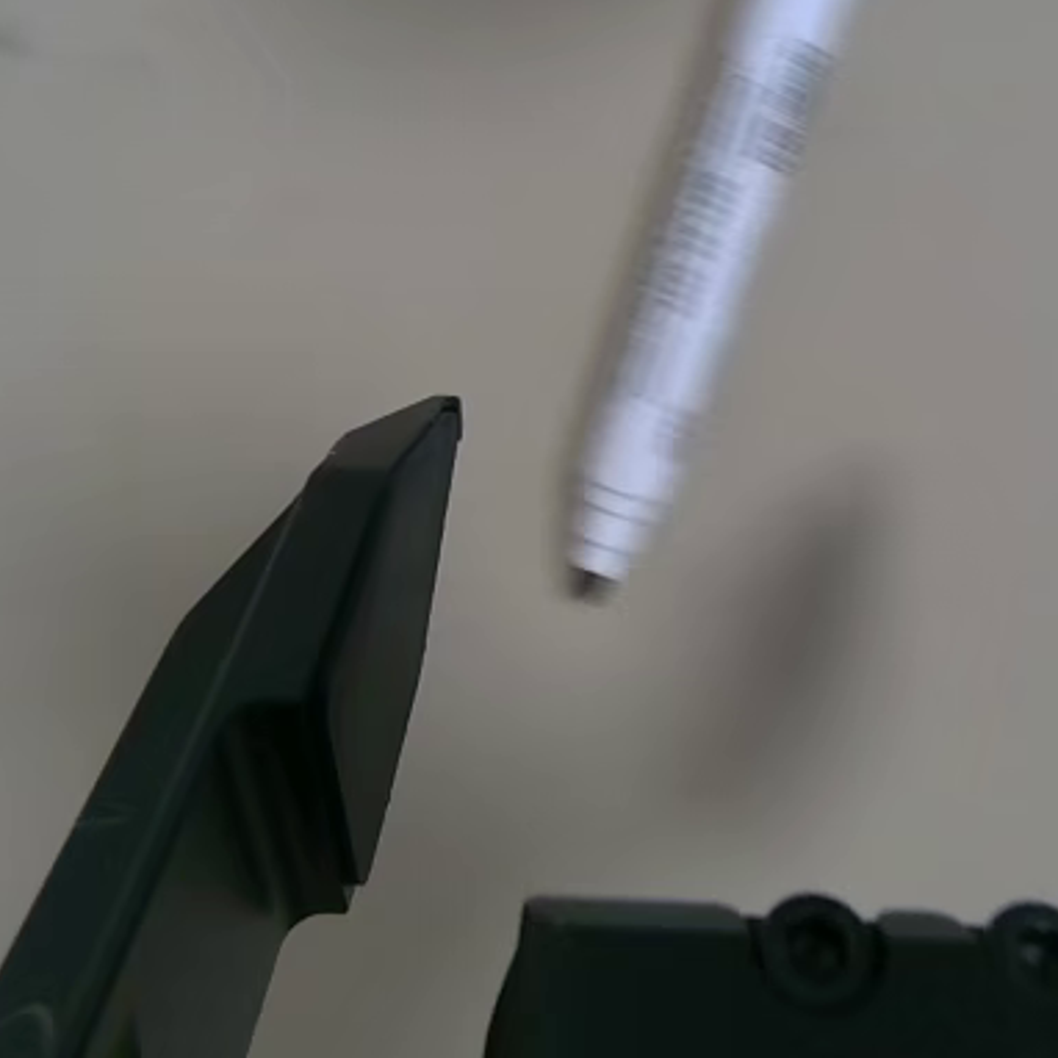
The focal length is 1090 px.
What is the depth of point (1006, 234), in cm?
15.8
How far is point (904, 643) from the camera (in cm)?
16.6
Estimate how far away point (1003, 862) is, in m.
0.166
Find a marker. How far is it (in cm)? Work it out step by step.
Position in the image: (715, 228)
Edges: (668, 210), (759, 240)
Size in the image = sqrt((759 - 668)^2 + (240 - 210)^2) = 96 px
Actual size ≈ 1.5 cm
Depth = focal length * actual size / size in the image = 1090 * 1.5 / 96 = 17.0 cm
